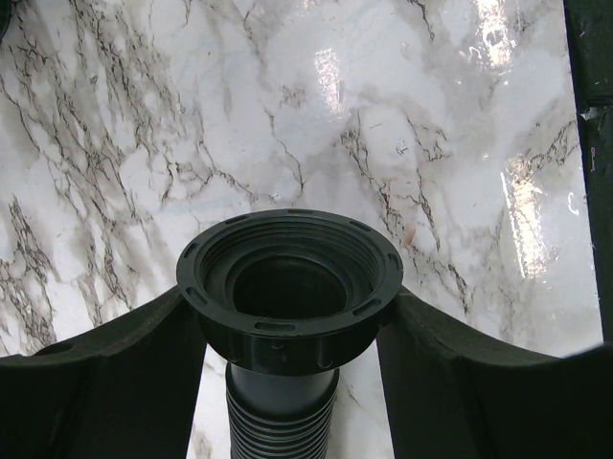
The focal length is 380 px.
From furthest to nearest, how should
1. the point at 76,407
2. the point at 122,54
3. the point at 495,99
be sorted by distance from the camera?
the point at 122,54
the point at 495,99
the point at 76,407

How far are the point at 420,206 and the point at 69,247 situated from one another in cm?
25.6

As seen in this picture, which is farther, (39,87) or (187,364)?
(39,87)

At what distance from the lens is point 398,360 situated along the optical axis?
0.346ft

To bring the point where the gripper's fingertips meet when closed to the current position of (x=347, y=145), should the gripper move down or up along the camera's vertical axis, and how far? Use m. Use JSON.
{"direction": "up", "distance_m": 0.070}

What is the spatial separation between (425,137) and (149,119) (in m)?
0.175

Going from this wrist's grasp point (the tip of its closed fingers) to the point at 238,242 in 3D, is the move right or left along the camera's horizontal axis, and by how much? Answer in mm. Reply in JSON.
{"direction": "left", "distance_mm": 20}

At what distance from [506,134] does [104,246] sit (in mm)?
272

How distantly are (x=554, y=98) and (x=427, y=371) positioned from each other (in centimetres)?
17.4

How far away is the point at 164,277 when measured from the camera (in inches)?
10.44

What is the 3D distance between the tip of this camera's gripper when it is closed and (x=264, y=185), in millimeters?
100

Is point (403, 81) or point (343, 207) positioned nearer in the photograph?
point (403, 81)

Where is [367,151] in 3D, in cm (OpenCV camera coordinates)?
(3.3, -4.7, 21.4)

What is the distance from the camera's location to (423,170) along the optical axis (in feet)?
0.683

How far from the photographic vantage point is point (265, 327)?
95mm

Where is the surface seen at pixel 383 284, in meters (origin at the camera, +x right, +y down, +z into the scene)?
(0.023, 0.015, 0.114)

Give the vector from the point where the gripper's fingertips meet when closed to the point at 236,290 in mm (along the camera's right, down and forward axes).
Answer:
(-20, 1, -14)

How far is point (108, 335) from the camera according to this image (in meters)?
0.085

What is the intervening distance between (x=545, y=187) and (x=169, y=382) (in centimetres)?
19.7

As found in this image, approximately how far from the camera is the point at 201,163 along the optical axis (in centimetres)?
24.2

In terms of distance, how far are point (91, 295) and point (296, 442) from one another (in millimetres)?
229

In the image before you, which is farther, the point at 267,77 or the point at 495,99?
the point at 267,77

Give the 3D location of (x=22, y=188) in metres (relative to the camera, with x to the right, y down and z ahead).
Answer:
(-0.219, -0.035, 0.284)

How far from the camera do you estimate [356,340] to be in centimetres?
10.1

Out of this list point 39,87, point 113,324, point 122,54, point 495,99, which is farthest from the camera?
point 39,87

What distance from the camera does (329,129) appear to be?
21.7 centimetres

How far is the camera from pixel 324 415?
0.127 metres
